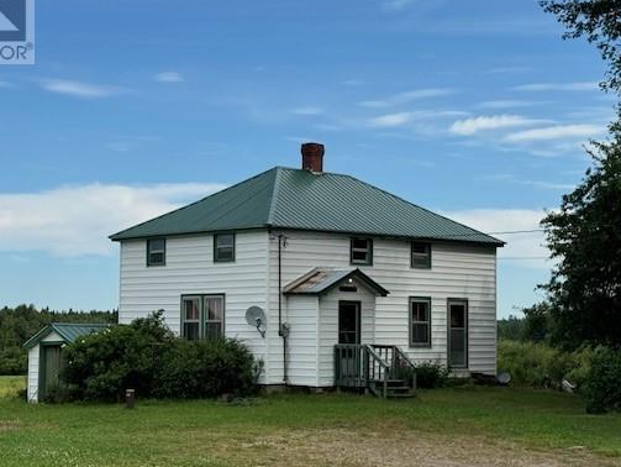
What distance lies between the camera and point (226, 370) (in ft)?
86.8

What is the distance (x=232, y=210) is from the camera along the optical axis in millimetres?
29861

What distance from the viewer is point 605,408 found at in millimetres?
23014

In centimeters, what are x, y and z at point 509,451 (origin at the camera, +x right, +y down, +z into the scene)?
(307, 336, 1560)

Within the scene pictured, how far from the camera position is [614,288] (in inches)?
1188

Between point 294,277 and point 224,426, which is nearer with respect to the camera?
point 224,426

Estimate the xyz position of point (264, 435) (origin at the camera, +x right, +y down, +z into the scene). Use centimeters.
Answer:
(-79, 351, 1771)

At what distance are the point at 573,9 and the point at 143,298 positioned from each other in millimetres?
15213

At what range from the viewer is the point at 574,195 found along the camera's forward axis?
99.8ft

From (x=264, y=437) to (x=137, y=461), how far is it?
3910 mm

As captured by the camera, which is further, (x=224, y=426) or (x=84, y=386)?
(x=84, y=386)

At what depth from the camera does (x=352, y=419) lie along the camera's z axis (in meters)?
20.5

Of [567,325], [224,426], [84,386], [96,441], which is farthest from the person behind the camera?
[567,325]

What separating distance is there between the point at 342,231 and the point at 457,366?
248 inches

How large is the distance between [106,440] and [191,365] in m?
9.39

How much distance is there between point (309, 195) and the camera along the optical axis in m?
30.9

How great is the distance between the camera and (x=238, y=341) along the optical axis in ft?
92.4

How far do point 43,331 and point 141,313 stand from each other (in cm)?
298

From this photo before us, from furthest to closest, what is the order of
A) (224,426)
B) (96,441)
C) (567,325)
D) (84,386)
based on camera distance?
(567,325)
(84,386)
(224,426)
(96,441)

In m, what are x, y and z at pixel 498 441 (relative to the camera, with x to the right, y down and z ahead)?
(3.14, 3.48, 16.92)

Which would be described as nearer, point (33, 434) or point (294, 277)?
point (33, 434)

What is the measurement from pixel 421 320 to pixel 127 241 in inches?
370

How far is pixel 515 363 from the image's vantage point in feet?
121
